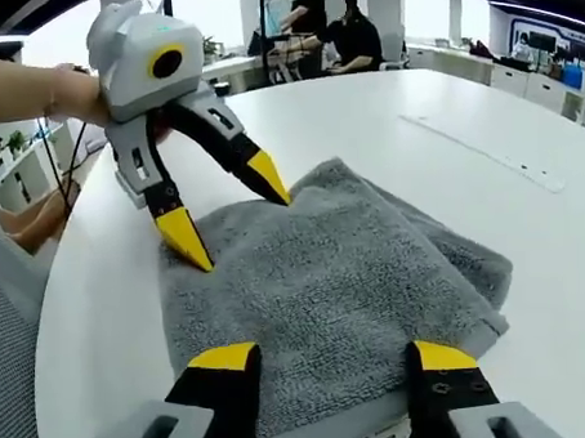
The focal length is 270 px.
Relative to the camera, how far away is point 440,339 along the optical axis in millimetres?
101

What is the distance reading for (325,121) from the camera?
42.4cm

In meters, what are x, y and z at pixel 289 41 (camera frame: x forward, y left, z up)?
(1.755, 0.064, 1.341)

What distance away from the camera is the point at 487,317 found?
0.323 ft

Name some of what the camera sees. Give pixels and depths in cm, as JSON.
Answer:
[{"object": "white table", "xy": [543, 259], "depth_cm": 14.7}, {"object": "grey towel", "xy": [330, 296], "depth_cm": 13.4}]

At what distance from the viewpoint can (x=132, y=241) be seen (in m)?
0.240

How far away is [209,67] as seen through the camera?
2.140 m

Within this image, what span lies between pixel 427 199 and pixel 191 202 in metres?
0.237

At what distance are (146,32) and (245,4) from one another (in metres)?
4.800

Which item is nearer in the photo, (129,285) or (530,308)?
(530,308)

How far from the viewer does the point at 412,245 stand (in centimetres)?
14.3

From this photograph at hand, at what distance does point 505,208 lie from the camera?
0.202 metres

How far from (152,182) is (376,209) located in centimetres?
15.2

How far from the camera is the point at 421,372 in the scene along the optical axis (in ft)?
0.253

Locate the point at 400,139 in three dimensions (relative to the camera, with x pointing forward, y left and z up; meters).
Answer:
(0.339, -0.144, 0.109)

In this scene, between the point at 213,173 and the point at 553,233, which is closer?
the point at 553,233

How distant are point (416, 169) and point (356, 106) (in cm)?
26.6

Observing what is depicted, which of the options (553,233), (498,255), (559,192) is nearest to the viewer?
(498,255)
